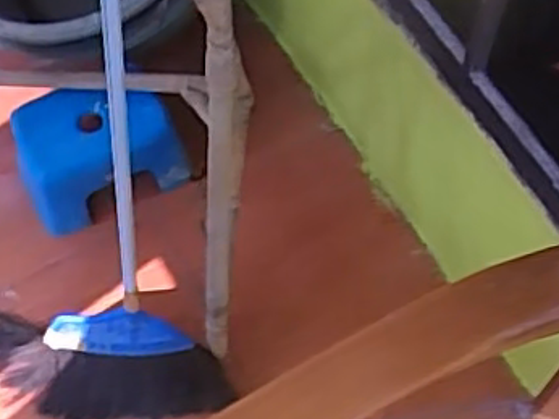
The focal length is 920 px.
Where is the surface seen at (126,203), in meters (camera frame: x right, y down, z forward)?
(-0.262, -0.011, 1.578)

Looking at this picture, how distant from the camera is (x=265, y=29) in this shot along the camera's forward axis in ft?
6.273

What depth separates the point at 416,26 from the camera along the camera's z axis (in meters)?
1.313

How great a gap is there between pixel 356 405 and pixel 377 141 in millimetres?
962

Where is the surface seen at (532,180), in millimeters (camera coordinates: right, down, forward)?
(336, -39, 1230)

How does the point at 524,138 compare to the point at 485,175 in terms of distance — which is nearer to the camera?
the point at 524,138

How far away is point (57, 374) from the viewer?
1.536m

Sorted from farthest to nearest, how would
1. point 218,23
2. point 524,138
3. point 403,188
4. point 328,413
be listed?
point 403,188 → point 524,138 → point 218,23 → point 328,413

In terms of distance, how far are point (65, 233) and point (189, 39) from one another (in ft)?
1.368

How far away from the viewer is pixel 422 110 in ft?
5.311

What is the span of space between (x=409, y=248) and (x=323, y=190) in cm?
19.8

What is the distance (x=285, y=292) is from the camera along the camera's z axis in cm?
169.6

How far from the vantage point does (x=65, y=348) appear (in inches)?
60.29

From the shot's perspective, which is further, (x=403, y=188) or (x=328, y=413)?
(x=403, y=188)

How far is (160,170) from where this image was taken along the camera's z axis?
166.9 centimetres

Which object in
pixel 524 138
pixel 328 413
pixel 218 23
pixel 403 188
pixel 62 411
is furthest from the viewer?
pixel 403 188

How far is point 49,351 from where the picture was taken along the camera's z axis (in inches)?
60.67

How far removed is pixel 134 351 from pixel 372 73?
64.0cm

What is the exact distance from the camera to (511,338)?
775 mm

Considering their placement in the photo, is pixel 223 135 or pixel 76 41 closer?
pixel 223 135

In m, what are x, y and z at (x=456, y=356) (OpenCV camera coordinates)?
(0.149, 0.124, 0.778)

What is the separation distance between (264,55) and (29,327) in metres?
0.750

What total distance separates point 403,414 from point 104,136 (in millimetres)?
815
